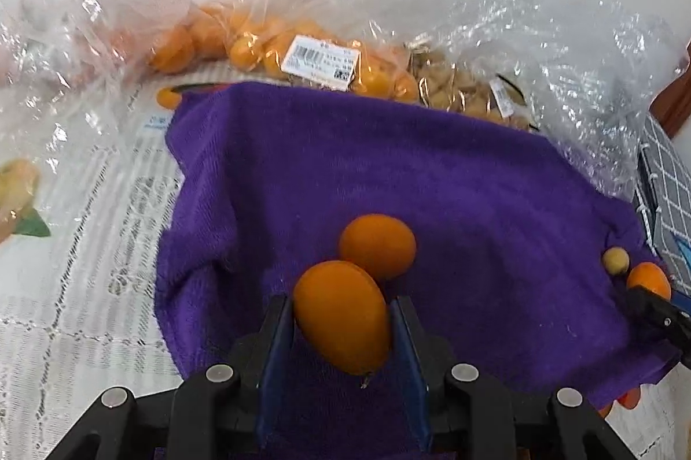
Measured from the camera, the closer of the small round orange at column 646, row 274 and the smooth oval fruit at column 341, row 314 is the smooth oval fruit.
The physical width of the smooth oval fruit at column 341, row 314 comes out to 2.9 cm.
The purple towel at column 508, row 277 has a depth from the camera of 19.6 cm.
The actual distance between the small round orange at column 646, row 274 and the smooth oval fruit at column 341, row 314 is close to 22.2 cm.
